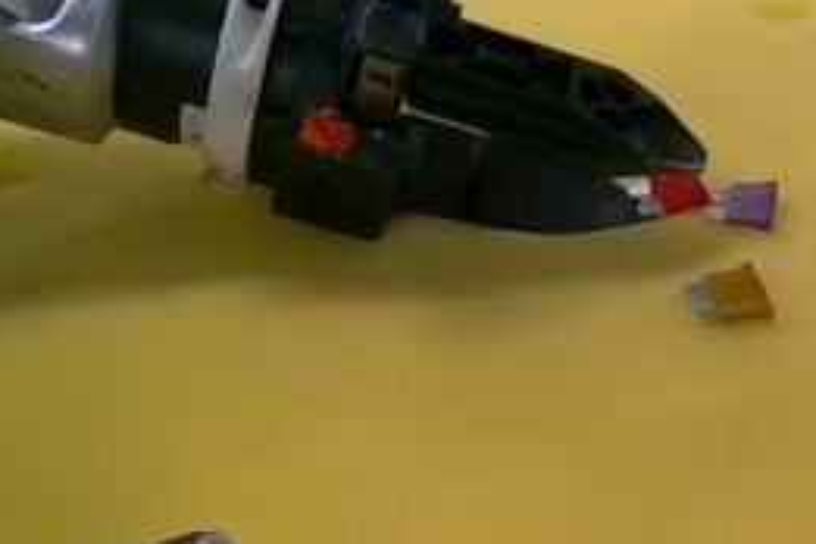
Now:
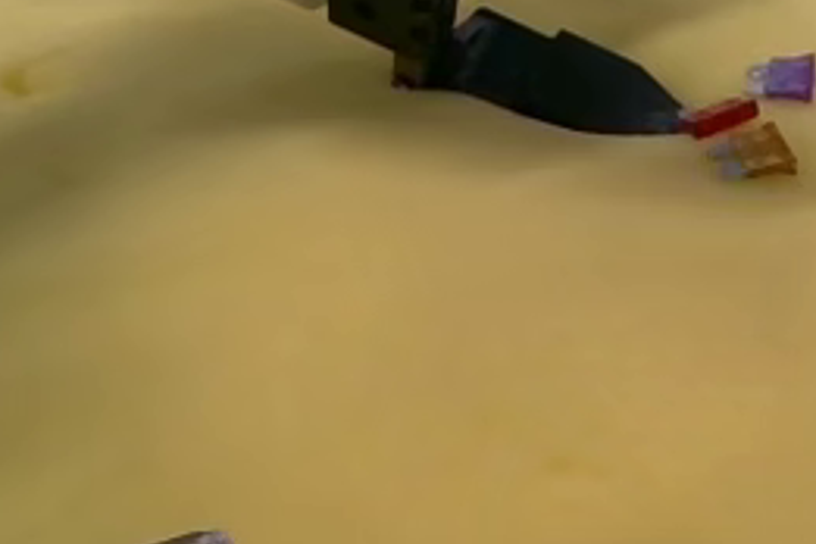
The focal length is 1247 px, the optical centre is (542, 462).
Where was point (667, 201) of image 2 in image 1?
[634, 338]
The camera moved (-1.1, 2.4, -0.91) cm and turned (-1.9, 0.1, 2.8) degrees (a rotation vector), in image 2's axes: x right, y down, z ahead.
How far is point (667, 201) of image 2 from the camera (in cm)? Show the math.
Match in image 1: (634, 338)
Lens distortion: small
Corrected for the turn = (634, 338) rotated by (1.9, -0.1, -2.8) degrees = (625, 292)
Shift in y = 292 - 201 = 91 px
Pixels from centre = 292 - 462 = -170 px
Depth = (focal length × move down - pixels from centre × move ahead) / shift = (1247 × 2.4 - (-170) × (-0.91)) / 91 = (2992.8 - 154.7) / 91 = 2838.1 / 91 = 31.2 cm
